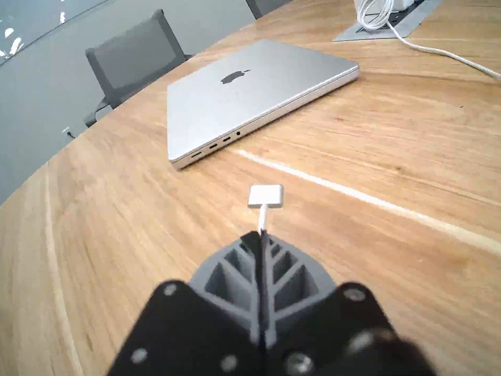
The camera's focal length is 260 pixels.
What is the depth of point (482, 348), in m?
0.08
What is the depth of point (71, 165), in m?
0.42
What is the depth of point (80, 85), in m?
1.91
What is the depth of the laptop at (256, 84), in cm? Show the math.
Actual span: about 22.0 cm
Opposite edges: (167, 131), (319, 52)
Span in pixels = sqrt((319 - 167)^2 + (131 - 52)^2) = 171 px
Depth = focal length * actual span / span in pixels = 260 * 22.0 / 171 = 33.5 cm
